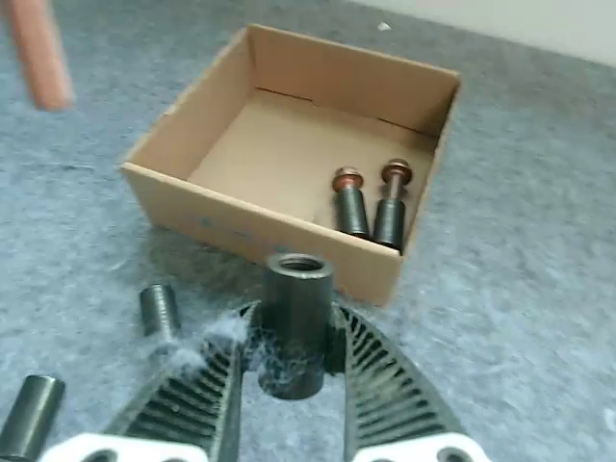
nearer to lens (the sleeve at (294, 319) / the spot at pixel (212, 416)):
spot at pixel (212, 416)
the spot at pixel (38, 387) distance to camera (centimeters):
19.9
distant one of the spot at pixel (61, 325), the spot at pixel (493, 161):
spot at pixel (493, 161)
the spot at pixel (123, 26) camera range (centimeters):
41.3
